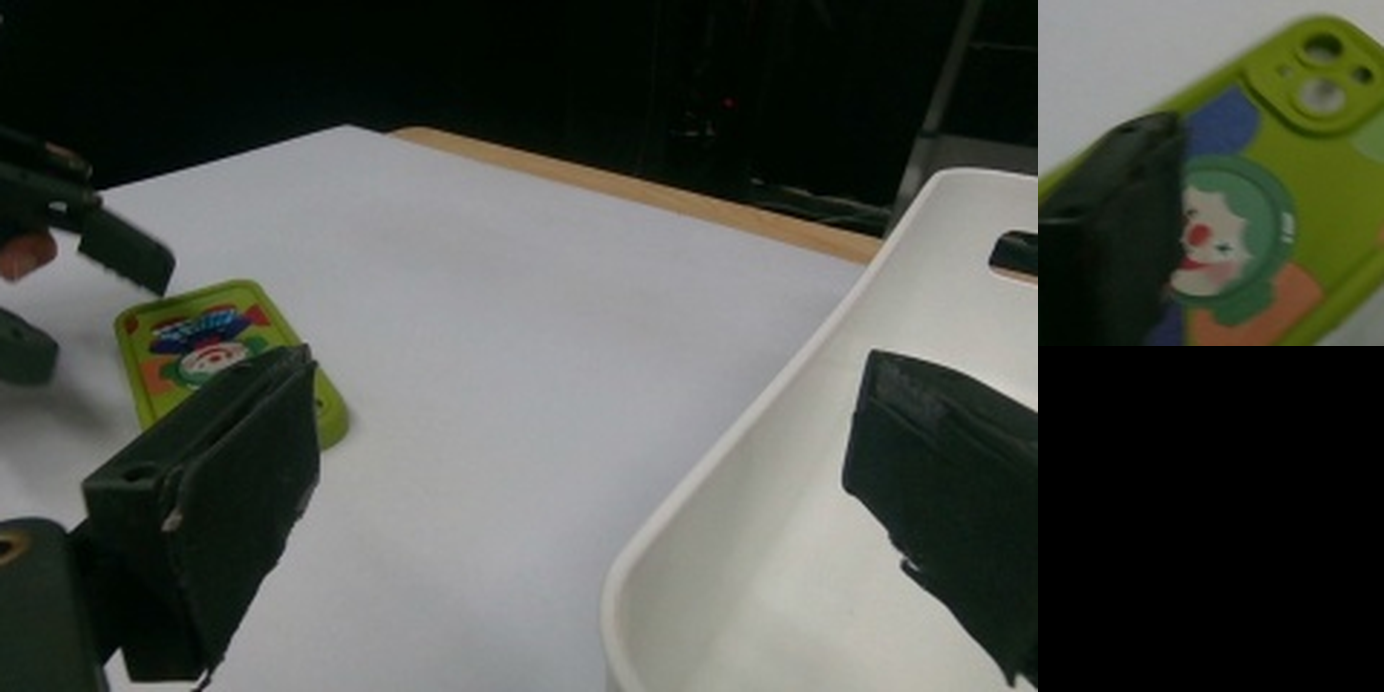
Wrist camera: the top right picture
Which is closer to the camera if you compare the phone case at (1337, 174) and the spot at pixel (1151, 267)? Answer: spot at pixel (1151, 267)
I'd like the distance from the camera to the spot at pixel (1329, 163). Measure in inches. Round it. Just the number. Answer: 6
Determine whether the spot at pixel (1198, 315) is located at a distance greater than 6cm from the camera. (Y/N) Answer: Y
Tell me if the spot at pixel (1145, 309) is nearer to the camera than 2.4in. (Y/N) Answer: N
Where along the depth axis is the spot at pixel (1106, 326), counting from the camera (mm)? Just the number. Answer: 76
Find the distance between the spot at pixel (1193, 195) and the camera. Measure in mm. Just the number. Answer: 149
